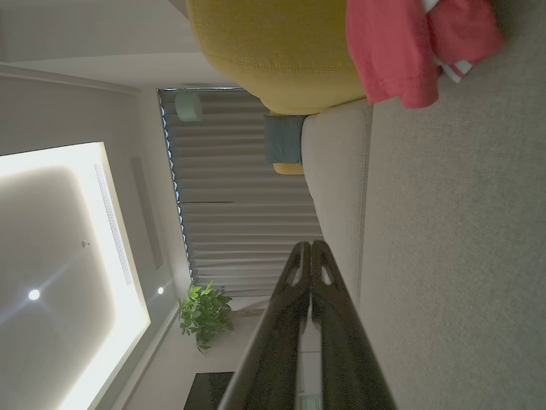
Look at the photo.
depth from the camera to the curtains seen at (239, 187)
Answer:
Roughly 4.00 m
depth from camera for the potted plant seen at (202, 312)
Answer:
Roughly 3.56 m
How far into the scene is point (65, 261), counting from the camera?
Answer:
Roughly 2.45 m
